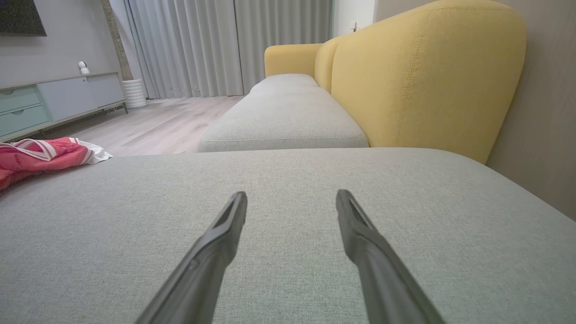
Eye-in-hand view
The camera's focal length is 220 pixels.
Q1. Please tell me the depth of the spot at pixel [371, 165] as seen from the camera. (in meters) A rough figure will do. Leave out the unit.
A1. 0.4

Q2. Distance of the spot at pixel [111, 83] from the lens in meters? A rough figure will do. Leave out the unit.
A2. 2.5

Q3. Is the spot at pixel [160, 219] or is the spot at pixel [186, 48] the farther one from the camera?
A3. spot at pixel [186, 48]

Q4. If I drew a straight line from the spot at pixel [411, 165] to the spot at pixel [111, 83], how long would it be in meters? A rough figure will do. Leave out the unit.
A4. 3.3

